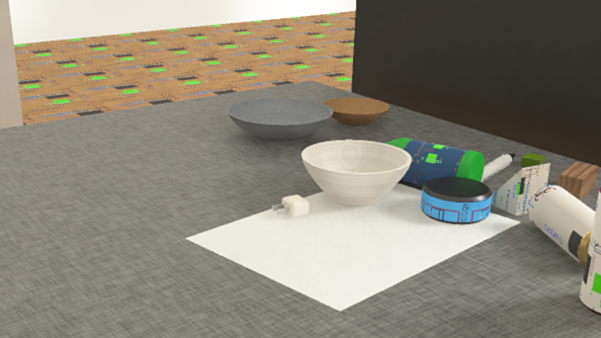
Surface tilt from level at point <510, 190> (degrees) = 90
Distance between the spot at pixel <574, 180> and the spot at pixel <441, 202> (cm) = 20.8
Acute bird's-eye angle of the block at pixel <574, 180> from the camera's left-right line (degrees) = 56
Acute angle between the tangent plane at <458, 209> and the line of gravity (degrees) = 0
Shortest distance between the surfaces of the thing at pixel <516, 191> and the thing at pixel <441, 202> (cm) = 2.1
